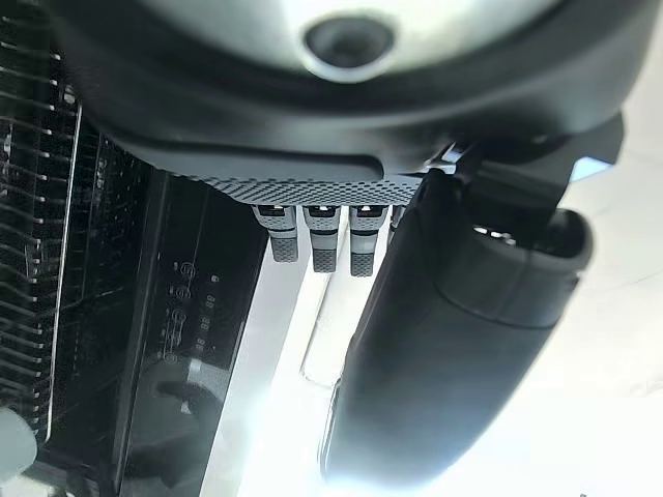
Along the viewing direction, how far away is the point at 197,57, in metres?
Estimated at 0.044 metres.
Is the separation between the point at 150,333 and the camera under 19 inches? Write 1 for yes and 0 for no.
1
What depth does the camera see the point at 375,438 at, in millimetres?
It's roughly 72 millimetres from the lens.
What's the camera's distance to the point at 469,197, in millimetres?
It's about 51 millimetres away.
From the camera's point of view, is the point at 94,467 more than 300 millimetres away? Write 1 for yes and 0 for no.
1
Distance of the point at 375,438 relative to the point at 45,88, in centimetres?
~40.6 centimetres
